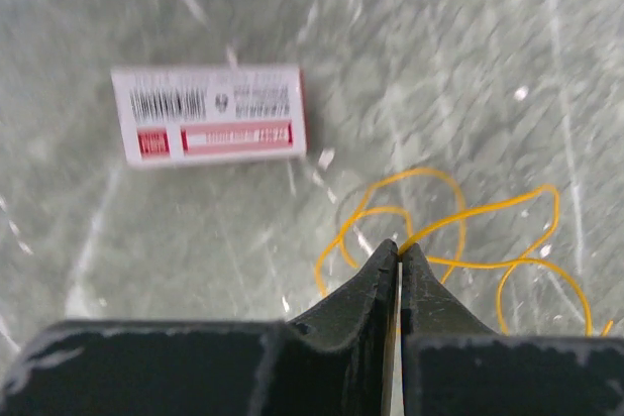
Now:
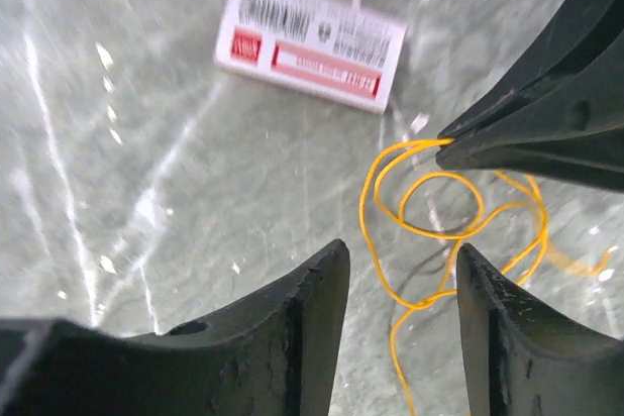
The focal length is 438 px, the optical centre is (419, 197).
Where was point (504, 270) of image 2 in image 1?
[444, 272]
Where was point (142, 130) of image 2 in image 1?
[51, 235]
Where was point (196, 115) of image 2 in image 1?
[101, 208]
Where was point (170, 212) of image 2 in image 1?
[103, 303]
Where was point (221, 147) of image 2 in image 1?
[135, 231]
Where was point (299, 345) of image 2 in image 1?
on the gripper
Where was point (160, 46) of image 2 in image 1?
[43, 152]
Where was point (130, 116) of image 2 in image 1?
[34, 225]
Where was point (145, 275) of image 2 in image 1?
hidden
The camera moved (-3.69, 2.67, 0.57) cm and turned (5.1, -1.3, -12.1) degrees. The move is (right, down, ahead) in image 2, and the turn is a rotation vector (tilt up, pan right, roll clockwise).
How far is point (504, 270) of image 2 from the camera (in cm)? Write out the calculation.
Same point in image 1: (444, 272)
Lens distortion: small
Without the rotation = (444, 272) rotated by (-5.1, 1.3, 12.1) degrees = (434, 317)
Parallax in x = 434 - 504 = -70 px
Pixels from centre = 434 - 419 = 15 px
Depth = (focal length * move right - pixels from centre * move ahead) / parallax = (438 * (-3.69) - 15 * 0.57) / (-70) = (-1616.22 - 8.55) / (-70) = -1624.77 / (-70) = 23.2 cm
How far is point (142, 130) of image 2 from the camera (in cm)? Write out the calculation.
Same point in image 1: (51, 235)
Lens distortion: small
Without the rotation = (51, 235) rotated by (-5.1, 1.3, 12.1) degrees = (62, 197)
Parallax in x = 62 - 142 = -80 px
Pixels from centre = 62 - 419 = -357 px
Depth = (focal length * move right - pixels from centre * move ahead) / parallax = (438 * (-3.69) - (-357) * 0.57) / (-80) = (-1616.22 - (-203.49)) / (-80) = -1412.73 / (-80) = 17.7 cm
